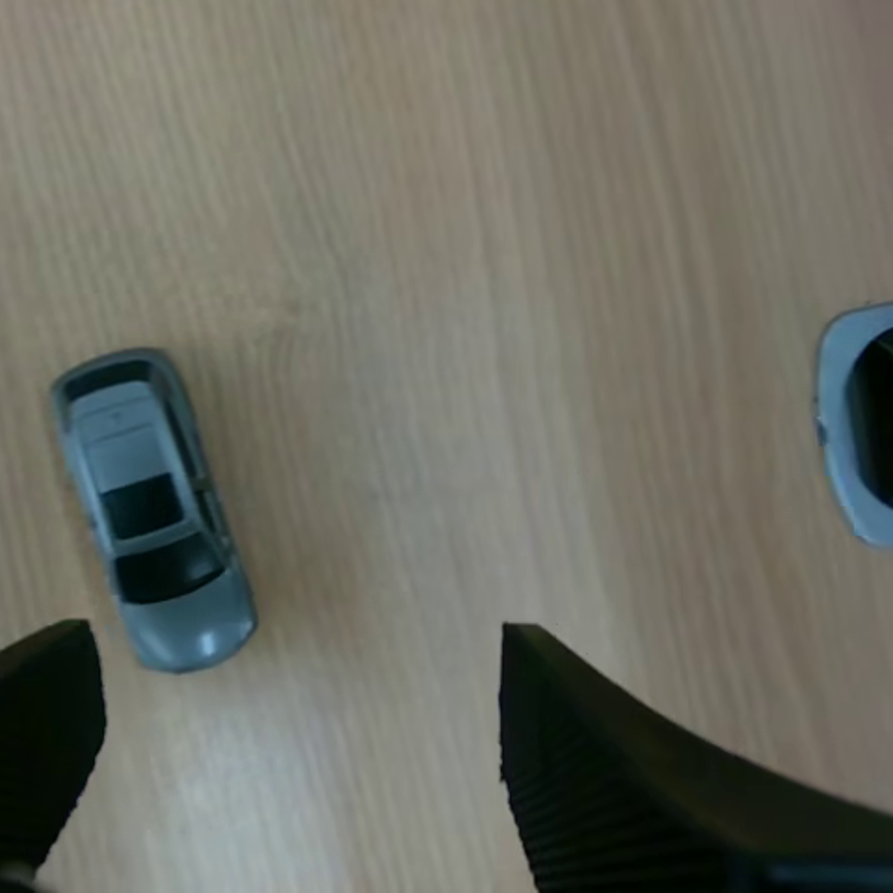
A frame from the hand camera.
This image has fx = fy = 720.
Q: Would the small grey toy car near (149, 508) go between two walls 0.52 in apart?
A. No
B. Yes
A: A
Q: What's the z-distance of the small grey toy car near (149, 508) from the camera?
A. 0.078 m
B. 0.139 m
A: B
